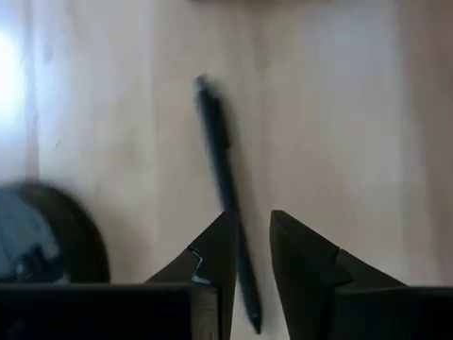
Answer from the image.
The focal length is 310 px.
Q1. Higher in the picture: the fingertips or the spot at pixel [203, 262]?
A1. the fingertips

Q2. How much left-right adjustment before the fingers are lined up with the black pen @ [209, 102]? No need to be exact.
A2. left 2cm

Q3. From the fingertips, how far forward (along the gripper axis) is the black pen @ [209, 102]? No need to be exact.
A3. approx. 8cm

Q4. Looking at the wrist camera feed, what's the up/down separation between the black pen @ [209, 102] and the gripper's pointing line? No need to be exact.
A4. up 3cm

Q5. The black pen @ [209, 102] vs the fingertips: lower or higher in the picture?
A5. higher

